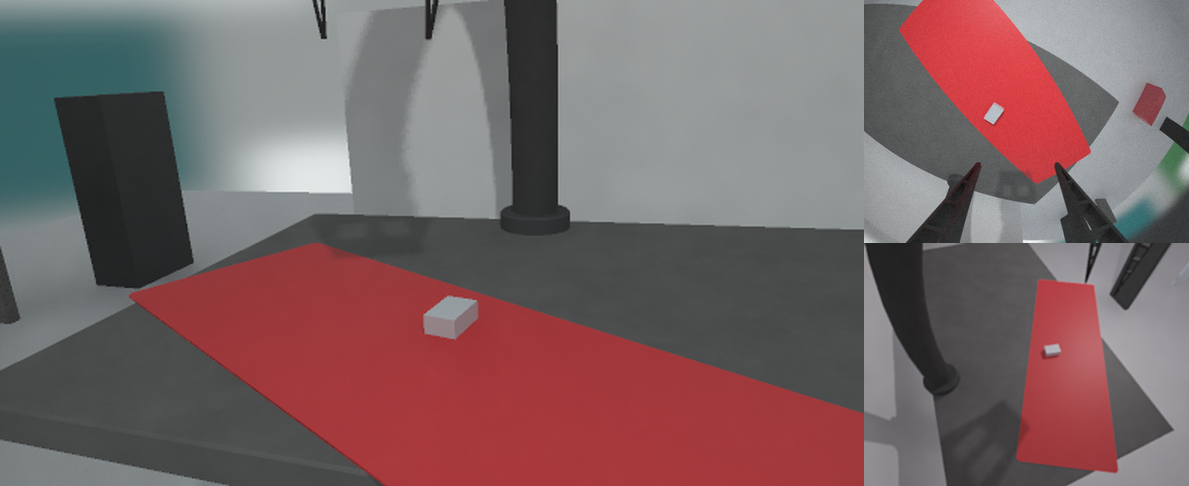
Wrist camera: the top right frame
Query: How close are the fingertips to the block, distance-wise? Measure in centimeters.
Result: 21.4 cm.
